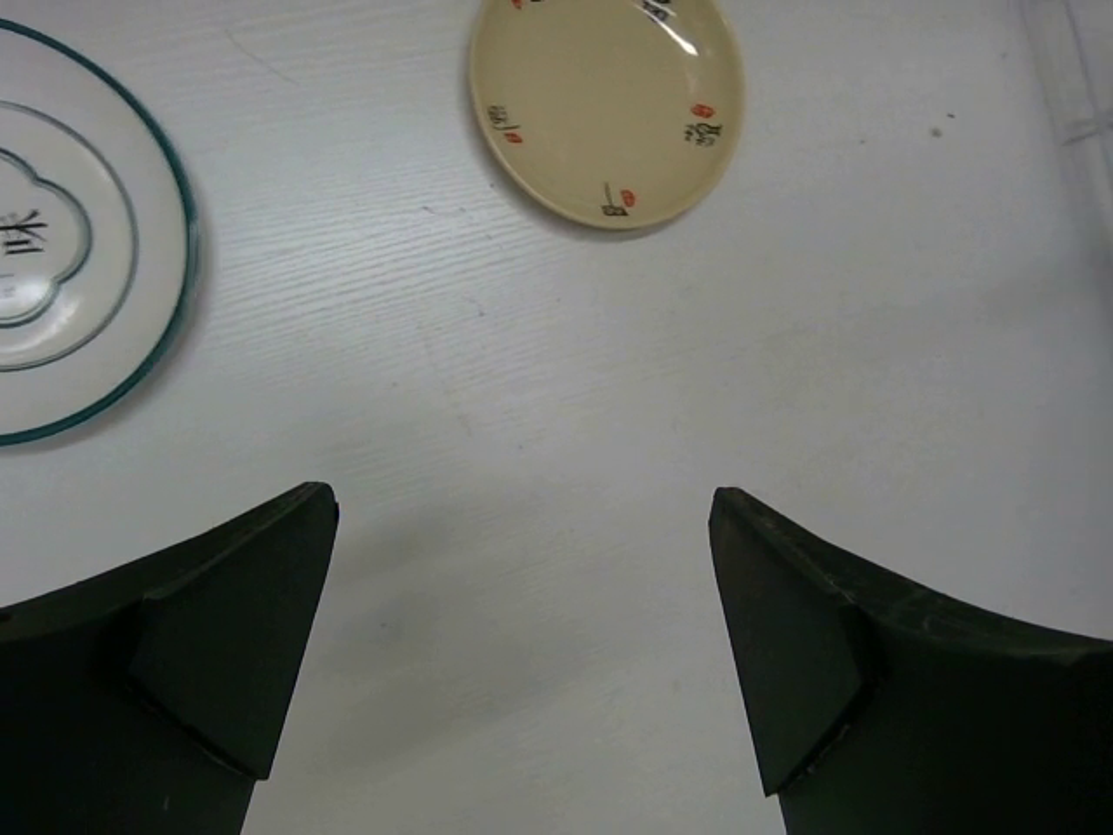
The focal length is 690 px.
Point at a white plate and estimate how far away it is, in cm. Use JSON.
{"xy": [98, 216], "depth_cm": 30.5}
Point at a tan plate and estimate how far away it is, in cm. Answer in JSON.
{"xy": [609, 100], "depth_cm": 36.4}
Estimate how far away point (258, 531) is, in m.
0.113
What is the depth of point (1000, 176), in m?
0.436
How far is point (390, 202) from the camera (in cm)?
34.4
